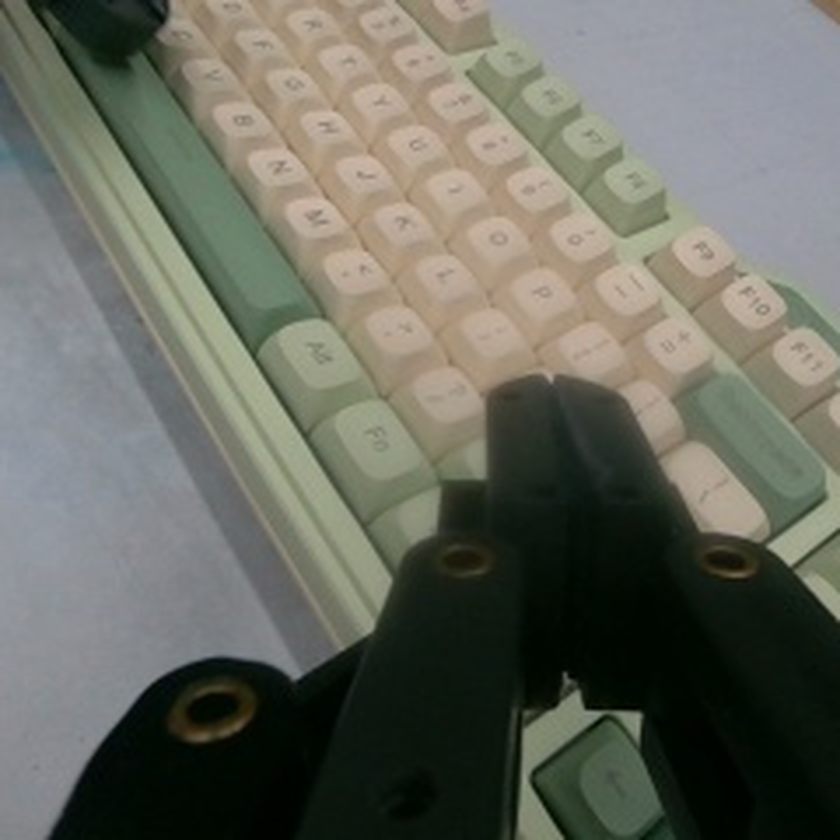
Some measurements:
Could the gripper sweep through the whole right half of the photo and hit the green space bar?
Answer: no
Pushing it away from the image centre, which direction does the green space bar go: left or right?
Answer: left
